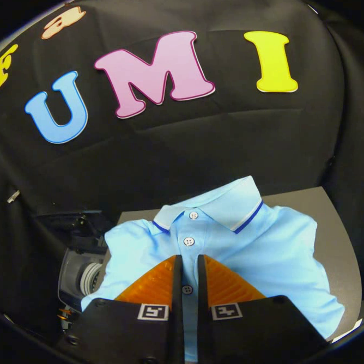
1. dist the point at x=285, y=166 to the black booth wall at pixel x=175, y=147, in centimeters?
45.9 centimeters
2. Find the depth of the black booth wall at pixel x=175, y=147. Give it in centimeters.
64.8 centimeters
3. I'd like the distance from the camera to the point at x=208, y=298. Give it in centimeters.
7.7 centimeters
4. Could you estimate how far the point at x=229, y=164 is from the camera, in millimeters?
674 millimeters
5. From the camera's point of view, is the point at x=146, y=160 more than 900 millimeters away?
no
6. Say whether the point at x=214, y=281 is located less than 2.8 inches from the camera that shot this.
no
